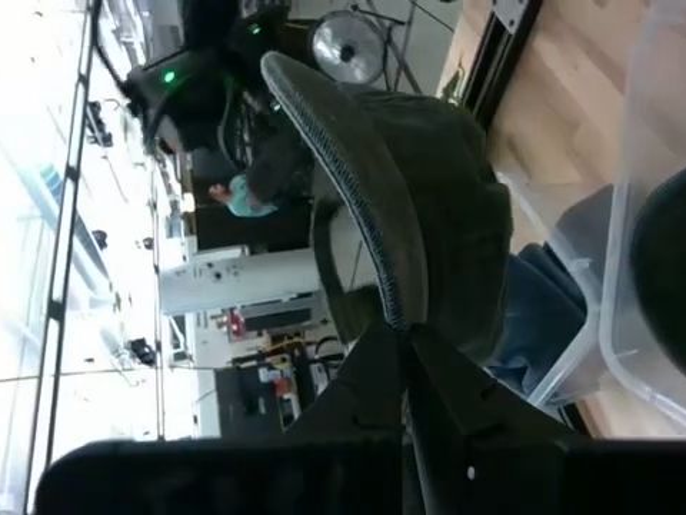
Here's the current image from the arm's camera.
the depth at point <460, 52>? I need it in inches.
29.2in
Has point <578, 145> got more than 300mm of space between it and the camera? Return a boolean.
true
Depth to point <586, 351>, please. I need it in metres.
0.372m
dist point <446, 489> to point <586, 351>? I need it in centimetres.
35.5cm
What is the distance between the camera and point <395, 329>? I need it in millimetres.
102mm
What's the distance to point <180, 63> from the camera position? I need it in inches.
13.7in
